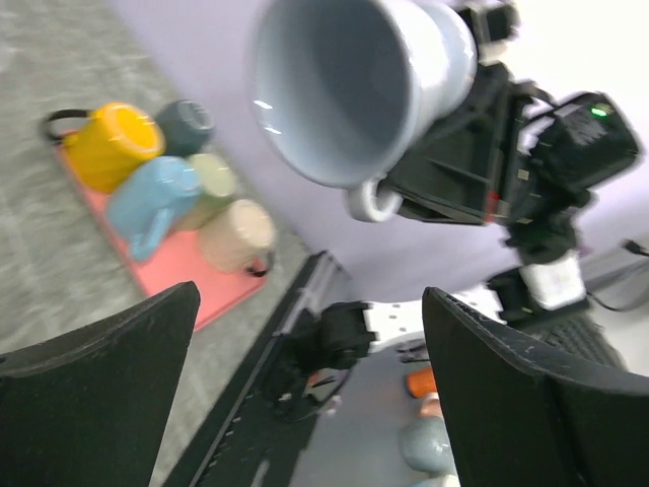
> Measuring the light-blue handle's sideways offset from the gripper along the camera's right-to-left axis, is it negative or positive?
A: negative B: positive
B: positive
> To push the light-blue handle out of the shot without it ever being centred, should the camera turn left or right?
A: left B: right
B: right
